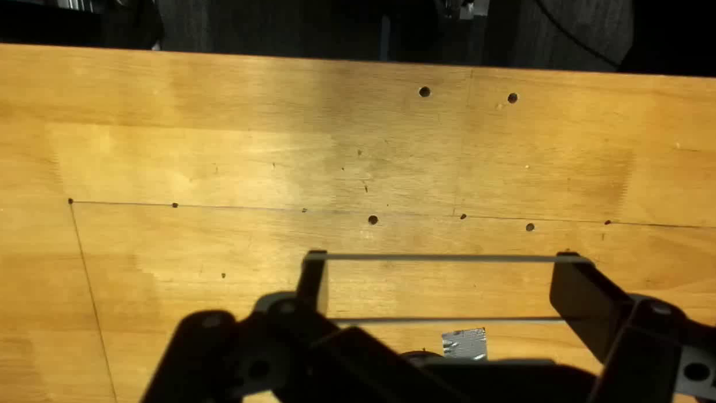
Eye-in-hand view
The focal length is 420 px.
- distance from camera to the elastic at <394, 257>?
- Depth: 43.0 centimeters.
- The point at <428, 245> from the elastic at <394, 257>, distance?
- 3.7 centimeters or so.
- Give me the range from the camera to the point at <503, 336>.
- I'd estimate 47.7 centimeters.
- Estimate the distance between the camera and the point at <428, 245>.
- It's 43.0 centimeters away.
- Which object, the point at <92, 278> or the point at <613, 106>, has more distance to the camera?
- The point at <92, 278>, it's more distant.
